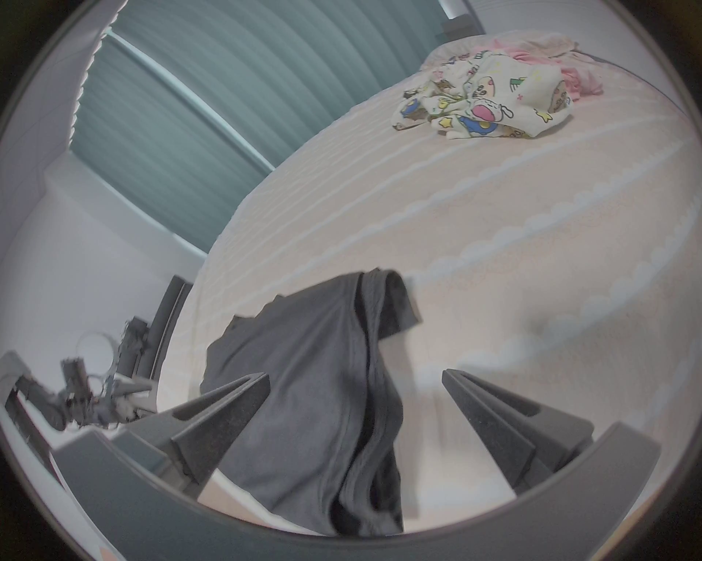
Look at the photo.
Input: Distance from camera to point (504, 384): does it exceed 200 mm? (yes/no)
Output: no
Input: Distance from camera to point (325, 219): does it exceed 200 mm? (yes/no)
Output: yes
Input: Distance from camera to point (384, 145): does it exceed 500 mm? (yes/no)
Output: no
